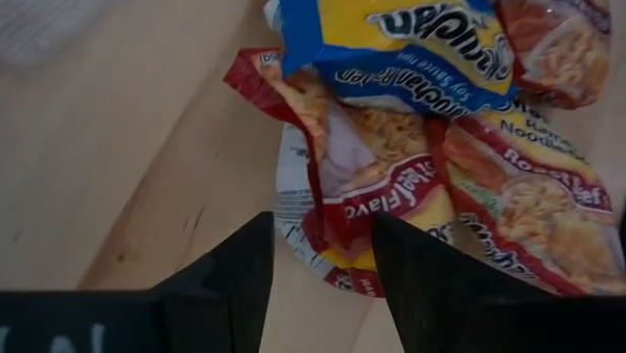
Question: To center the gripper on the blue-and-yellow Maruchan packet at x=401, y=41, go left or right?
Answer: right

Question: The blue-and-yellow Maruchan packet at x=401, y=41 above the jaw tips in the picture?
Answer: yes

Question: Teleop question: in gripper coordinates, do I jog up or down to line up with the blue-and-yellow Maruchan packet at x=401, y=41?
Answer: up

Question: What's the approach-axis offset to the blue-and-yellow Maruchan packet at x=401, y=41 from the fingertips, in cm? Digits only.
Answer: 2.2

